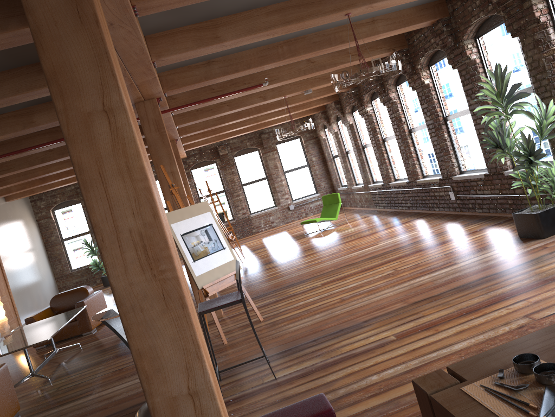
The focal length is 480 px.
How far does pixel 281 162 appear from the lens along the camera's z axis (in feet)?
53.1

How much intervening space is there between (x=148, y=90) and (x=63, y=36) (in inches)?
158

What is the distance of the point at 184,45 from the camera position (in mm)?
5058

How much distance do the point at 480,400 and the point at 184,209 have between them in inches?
172

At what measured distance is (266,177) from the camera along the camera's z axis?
52.8ft

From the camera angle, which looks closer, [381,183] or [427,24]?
[427,24]

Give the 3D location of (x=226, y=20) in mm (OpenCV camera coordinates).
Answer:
(-542, -1772, 5137)

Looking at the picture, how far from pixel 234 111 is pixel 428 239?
4.57 metres

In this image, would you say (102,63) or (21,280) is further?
(21,280)

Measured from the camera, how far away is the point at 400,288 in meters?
5.33

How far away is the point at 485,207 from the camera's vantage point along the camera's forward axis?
780 cm

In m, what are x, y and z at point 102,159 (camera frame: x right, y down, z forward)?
(-0.76, -0.12, 2.08)

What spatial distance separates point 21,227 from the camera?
532 inches

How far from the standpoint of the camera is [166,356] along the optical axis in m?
2.09

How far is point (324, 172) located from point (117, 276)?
47.3 ft

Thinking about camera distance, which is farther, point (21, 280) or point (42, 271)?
point (42, 271)

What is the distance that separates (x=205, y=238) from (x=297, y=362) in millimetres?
2086

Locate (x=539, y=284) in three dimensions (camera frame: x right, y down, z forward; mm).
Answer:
(2306, 862, 4234)

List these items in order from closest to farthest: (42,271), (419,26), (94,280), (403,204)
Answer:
(419,26) < (403,204) < (42,271) < (94,280)

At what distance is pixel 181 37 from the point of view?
5.06 m

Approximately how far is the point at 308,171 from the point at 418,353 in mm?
12863

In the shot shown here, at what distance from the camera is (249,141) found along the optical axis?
15875mm

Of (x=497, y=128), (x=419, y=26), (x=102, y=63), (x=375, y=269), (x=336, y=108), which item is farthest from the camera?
(x=336, y=108)
